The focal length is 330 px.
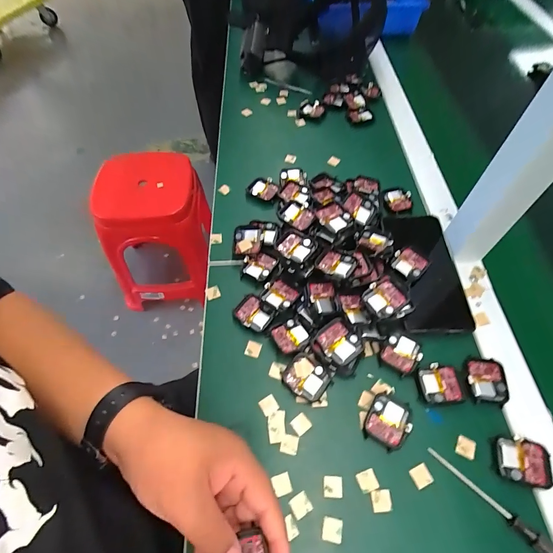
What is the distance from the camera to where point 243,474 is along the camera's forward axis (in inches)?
9.49

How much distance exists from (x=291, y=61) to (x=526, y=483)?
28.86 inches

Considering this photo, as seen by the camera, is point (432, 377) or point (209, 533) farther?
point (432, 377)

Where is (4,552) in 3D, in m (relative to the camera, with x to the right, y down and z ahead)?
(-0.155, 0.157, 0.189)

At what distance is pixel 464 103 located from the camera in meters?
1.381

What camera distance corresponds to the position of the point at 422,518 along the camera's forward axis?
0.277 m

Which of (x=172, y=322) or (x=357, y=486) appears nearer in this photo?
(x=357, y=486)

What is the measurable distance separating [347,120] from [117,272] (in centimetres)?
81.0

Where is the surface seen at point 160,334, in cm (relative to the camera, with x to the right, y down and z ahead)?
(-39.7, 20.0, 113.6)

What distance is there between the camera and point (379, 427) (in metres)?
0.309

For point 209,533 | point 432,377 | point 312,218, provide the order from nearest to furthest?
point 209,533 → point 432,377 → point 312,218

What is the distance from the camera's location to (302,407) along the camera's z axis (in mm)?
326

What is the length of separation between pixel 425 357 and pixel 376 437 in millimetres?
95

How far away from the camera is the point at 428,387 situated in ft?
1.076

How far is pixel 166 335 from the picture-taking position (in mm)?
1103

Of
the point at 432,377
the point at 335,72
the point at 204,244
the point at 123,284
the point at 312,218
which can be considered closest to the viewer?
the point at 432,377

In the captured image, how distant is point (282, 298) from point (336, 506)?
197mm

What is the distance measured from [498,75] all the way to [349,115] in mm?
1106

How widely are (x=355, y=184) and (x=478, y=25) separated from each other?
3.712 feet

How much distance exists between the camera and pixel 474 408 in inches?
12.59

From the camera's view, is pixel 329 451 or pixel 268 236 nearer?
pixel 329 451

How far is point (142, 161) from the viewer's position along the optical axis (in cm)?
96.0

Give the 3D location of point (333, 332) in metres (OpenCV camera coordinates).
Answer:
(0.058, 0.058, 0.339)
